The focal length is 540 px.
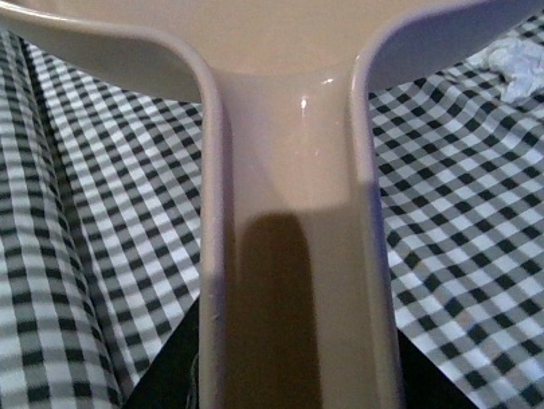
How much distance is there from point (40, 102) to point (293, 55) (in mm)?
477

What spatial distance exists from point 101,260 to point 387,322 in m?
0.358

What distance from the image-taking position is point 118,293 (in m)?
0.383

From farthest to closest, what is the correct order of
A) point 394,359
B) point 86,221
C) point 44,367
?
point 86,221
point 44,367
point 394,359

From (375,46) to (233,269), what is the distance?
0.044m

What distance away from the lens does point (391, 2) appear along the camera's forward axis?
0.544ft

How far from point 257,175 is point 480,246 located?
31.9 cm

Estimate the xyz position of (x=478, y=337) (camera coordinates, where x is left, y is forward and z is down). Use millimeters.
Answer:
(-125, 333, 80)

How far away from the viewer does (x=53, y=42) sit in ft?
0.333

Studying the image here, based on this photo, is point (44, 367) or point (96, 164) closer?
point (44, 367)

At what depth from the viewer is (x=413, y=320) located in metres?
0.345

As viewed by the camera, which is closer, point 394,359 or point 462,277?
point 394,359

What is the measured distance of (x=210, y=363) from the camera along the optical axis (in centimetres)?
7.3

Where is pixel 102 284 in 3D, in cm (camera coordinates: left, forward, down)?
(12.5, 38.7, 5.9)

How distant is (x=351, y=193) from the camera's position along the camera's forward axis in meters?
0.089

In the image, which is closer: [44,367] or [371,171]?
[371,171]

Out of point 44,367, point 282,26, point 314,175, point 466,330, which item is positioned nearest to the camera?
point 314,175

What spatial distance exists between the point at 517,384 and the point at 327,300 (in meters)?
0.274

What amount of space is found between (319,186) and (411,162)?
35.6 cm

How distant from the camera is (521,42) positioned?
0.478 m

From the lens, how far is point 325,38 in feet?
0.531

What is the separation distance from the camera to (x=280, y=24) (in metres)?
0.164

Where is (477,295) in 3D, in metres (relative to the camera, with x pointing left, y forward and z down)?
(-0.132, 0.354, 0.058)
